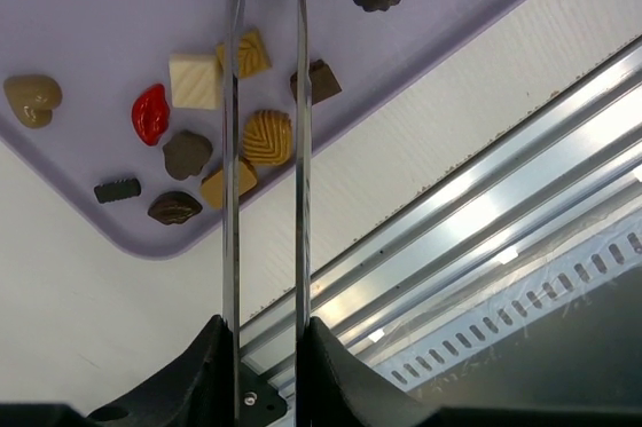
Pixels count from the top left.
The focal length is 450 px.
Which image direction, left or right, takes a centred tool away from the cream square?
1) right
2) left
-> 1
Turning the picture 90 degrees clockwise into portrait, which half would hold the cream square, the bottom or top?
1) top
2) bottom
-> 1
